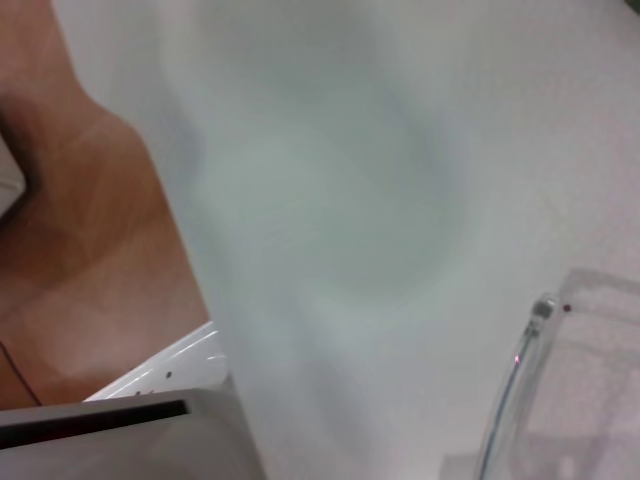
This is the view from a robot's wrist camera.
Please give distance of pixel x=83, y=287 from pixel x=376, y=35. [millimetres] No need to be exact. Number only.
1052
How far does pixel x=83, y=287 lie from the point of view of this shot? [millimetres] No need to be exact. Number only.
1183
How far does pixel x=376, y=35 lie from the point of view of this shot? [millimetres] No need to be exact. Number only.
271
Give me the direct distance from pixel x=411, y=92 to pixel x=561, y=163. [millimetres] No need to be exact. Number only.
69
